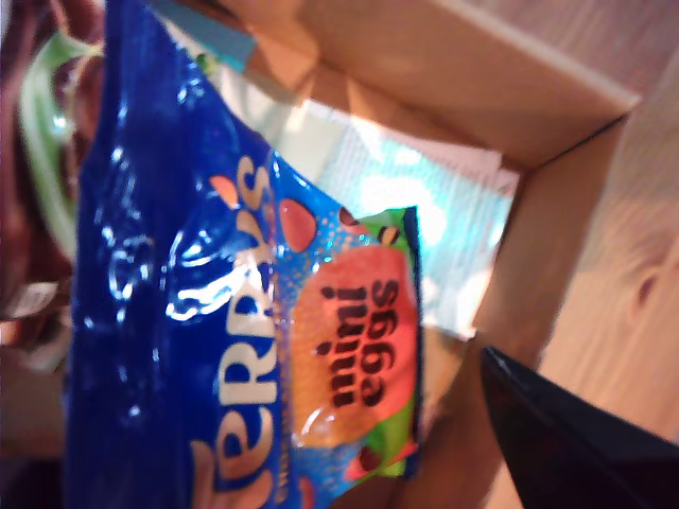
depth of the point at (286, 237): 13.2 cm
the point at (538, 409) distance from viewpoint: 9.7 cm
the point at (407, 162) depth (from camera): 20.9 cm
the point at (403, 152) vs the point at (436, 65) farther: the point at (403, 152)
